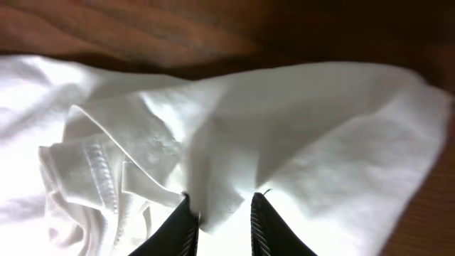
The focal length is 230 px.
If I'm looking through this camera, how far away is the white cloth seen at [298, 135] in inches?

Roughly 5.0 inches.

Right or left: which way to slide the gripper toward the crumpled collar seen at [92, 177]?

Looks like left.

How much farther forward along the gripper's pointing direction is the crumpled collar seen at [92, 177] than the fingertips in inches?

About 1.2 inches, forward only.

